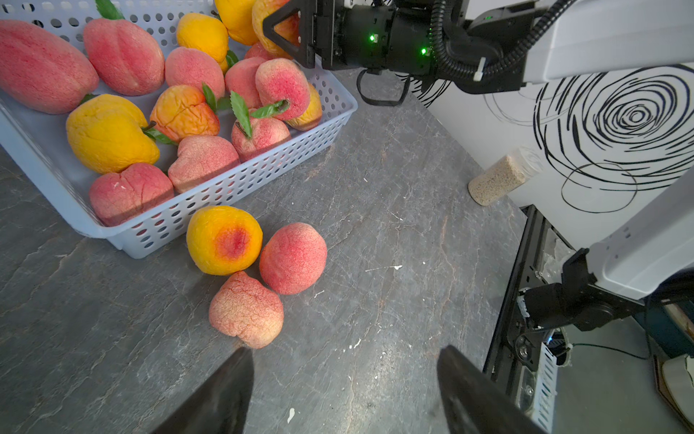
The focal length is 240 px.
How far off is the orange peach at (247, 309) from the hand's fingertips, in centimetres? I'd put it at 14.9 cm.
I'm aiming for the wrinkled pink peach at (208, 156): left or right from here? Looks like left.
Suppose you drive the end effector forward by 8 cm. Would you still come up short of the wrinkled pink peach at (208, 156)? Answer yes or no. yes
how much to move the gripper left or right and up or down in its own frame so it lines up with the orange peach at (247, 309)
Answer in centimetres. Aligning the claw with the orange peach at (247, 309) in the gripper's frame takes 8.6 cm to the left and 7.5 cm down.
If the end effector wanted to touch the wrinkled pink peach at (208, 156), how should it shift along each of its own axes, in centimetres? Go 14.1 cm to the left, 2.9 cm up and 18.9 cm forward.
